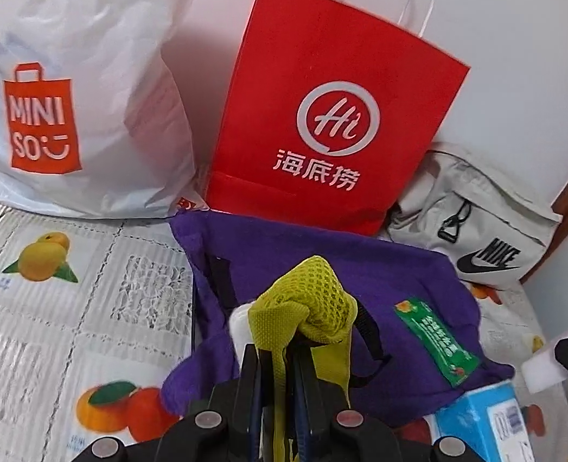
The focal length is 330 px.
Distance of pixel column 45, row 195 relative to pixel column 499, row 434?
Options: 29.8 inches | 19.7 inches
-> 19.7 inches
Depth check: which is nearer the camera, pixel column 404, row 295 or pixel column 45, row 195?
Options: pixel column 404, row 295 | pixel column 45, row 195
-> pixel column 45, row 195
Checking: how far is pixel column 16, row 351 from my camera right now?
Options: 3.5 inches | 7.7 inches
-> 7.7 inches
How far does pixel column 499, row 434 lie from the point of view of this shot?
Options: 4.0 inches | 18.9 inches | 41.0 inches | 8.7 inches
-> 8.7 inches
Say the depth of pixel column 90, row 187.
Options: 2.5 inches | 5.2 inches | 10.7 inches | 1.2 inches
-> 10.7 inches
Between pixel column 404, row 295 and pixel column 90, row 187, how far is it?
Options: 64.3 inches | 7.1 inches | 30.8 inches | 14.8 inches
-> 14.8 inches
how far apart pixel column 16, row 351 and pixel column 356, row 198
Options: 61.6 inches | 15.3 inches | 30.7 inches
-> 15.3 inches
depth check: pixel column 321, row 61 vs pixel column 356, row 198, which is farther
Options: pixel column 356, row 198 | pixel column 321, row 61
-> pixel column 356, row 198
